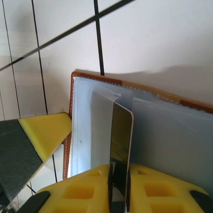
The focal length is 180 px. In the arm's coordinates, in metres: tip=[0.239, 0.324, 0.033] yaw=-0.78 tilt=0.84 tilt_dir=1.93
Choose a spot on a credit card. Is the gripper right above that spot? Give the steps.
Credit card: pixel (122, 142)
Spot straight below the gripper: (119, 173)
Offset right in the image: about 0.002 m
Offset up in the image: about 0.017 m
Image right, in the arm's axes = (cos(yaw), sin(yaw)) = (cos(-0.78), sin(-0.78)) = (0.711, -0.703)
Image up, in the arm's axes = (-sin(yaw), cos(yaw)) = (0.703, 0.711)
Move = offset right * image right + offset up * image up = 0.002 * (0.711, -0.703) + 0.017 * (0.703, 0.711) = (0.013, 0.011) m
Goal = tip + move = (0.239, 0.324) + (0.013, 0.011) = (0.252, 0.335) m
Length of the move = sqrt(0.013^2 + 0.011^2) = 0.017 m
Lined up (within 0.02 m)? 0.017 < 0.02, so yes
